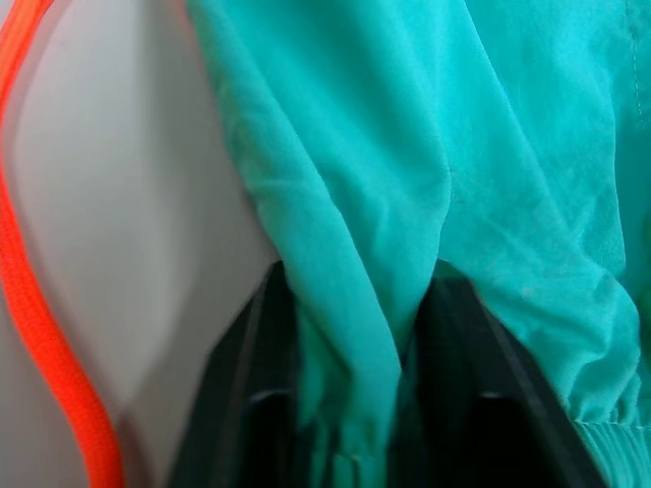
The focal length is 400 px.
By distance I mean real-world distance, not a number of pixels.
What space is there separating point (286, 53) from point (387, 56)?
0.071 ft

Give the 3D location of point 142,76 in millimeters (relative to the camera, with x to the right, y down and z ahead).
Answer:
(-39, -35, 85)

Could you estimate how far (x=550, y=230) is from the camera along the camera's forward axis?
0.344 feet

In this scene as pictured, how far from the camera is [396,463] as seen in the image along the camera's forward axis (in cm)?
6.3

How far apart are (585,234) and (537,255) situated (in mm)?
23

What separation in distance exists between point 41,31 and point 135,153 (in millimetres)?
31

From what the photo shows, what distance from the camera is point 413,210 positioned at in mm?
83

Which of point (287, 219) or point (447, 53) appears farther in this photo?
point (447, 53)

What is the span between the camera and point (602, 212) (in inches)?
4.57

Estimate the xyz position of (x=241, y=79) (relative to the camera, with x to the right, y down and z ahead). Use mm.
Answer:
(-17, -32, 80)

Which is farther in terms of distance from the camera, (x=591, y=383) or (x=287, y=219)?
(x=591, y=383)

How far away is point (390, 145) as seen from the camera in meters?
0.089

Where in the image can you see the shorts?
(355, 253)

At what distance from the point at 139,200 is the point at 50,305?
0.026 m

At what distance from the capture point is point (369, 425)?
0.213 ft

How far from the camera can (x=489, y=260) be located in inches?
3.92

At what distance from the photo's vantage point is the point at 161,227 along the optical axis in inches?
3.30
